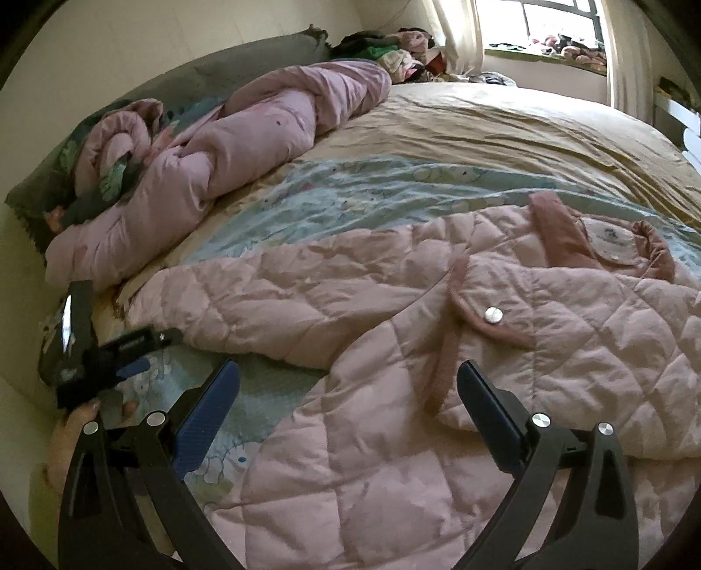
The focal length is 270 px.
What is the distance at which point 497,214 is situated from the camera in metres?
0.28

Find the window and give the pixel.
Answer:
(557, 22)

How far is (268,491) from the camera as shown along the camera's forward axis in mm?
144

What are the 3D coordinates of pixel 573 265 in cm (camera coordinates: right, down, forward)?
(23.0, -2.3, 20.2)

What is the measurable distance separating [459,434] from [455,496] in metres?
0.05

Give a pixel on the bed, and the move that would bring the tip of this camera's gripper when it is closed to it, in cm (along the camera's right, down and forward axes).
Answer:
(503,131), offset (40.2, -44.4, 39.6)

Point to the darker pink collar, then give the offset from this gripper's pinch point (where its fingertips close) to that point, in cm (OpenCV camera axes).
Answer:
[559,232], offset (23.2, -9.8, 9.6)

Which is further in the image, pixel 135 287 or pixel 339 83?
pixel 339 83

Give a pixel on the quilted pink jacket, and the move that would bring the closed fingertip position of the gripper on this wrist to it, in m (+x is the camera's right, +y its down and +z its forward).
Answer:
[350, 460], offset (0.001, 0.081, 0.028)

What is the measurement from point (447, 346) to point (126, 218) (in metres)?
0.73

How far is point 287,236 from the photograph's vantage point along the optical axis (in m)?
0.44

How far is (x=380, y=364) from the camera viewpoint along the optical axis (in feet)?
0.68

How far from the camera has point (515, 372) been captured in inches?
6.13

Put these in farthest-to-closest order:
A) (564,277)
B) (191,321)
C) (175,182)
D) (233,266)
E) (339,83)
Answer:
(339,83) → (175,182) → (233,266) → (191,321) → (564,277)

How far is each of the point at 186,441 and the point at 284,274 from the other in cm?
26.8

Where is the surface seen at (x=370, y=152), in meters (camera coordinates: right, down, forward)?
(0.053, -0.325, 0.587)

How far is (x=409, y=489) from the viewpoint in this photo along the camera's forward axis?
5.24 inches

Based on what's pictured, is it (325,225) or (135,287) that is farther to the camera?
(135,287)

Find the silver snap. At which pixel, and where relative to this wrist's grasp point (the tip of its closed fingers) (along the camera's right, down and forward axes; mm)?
(493, 314), offset (111, -17, 56)

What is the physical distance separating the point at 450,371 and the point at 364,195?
368mm

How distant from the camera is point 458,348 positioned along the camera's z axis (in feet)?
0.59

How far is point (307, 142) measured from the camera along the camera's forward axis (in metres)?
0.72

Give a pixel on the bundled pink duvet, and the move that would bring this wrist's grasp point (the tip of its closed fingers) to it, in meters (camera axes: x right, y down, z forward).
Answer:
(228, 148), offset (-0.303, -0.387, 0.434)
